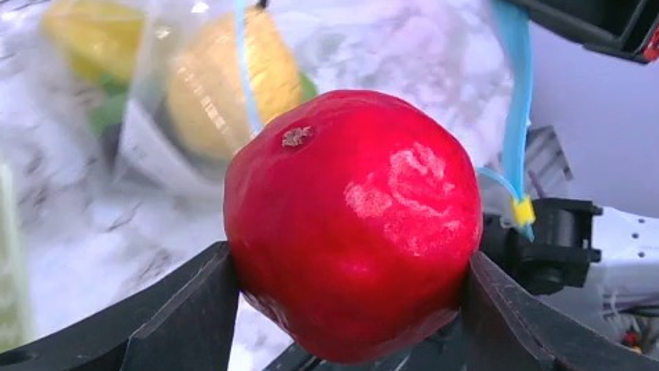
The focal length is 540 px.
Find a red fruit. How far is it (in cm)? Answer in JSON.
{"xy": [355, 209], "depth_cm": 11.9}
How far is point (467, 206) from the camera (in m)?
0.13
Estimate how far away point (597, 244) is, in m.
0.49
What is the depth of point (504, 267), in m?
0.56
